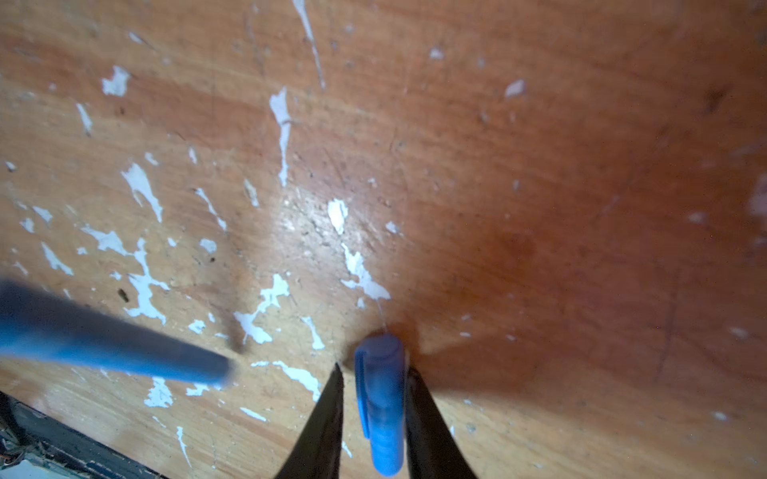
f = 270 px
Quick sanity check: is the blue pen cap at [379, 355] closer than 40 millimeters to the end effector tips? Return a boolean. True
